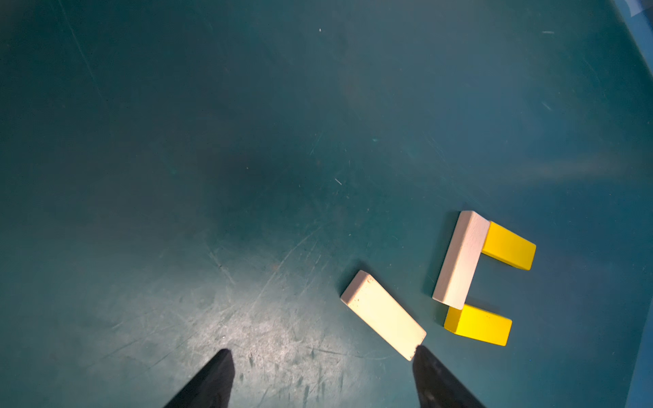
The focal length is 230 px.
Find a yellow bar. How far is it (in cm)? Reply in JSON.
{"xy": [474, 323], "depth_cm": 22.9}
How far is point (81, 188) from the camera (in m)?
0.12
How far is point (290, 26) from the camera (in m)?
0.15
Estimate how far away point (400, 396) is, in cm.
21.9
